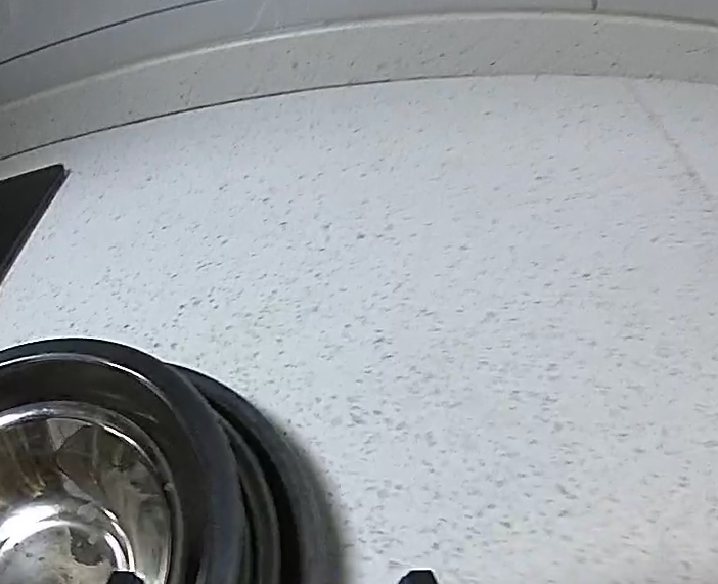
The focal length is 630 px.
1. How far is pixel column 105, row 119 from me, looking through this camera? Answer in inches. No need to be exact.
19
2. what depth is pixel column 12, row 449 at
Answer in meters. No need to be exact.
0.20
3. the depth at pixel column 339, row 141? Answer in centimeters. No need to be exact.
40
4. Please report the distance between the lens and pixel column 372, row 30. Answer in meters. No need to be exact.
0.43
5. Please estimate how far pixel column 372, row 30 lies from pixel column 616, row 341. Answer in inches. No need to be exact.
12
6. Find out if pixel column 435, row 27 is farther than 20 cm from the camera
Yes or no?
Yes
